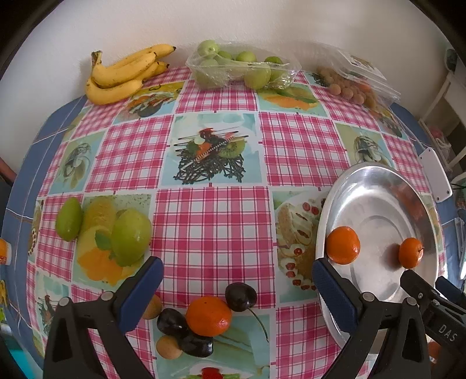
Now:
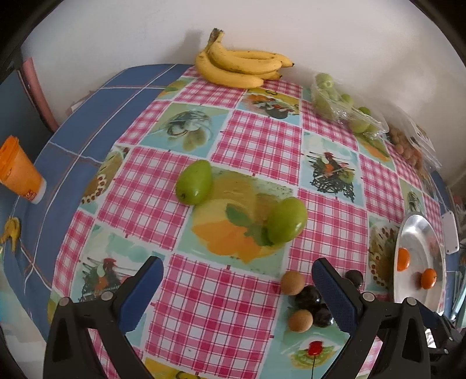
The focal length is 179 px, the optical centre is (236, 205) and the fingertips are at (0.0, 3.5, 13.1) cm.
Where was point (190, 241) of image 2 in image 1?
[78, 271]
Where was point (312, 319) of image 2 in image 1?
[177, 347]
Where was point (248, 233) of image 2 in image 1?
[111, 255]
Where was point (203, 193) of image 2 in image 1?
[75, 227]
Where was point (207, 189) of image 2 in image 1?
[78, 222]
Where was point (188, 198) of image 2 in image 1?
[65, 235]
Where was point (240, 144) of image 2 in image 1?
[108, 163]
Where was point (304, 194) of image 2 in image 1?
[165, 194]
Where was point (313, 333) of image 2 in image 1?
[202, 359]
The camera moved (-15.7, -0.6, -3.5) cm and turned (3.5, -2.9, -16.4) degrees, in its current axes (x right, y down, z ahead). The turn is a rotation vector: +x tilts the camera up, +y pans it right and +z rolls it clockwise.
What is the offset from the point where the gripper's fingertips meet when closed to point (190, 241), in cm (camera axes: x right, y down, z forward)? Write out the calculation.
Same point in image 1: (78, 271)
Lens distortion: too large to triangulate
Estimated depth ≈ 18.9 cm
Right of the camera ≈ -5.0 cm
Down from the camera ≈ 3.9 cm
From the fingertips = (right, down, depth) − fingertips = (-5.0, 3.9, 18.9) − (0.0, 3.5, 13.1) = (-5.0, 0.4, 5.8) cm
If I closed now, would that point be between the fingertips? no
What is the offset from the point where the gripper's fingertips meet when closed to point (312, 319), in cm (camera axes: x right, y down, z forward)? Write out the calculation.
Same point in image 1: (177, 347)
Lens distortion: too large to triangulate
Estimated depth ≈ 14.2 cm
Right of the camera ≈ 7.6 cm
Down from the camera ≈ 11.5 cm
From the fingertips = (right, down, depth) − fingertips = (7.6, 11.5, 14.2) − (0.0, 3.5, 13.1) = (7.6, 8.0, 1.1) cm
If I closed now, would that point be between the fingertips? no
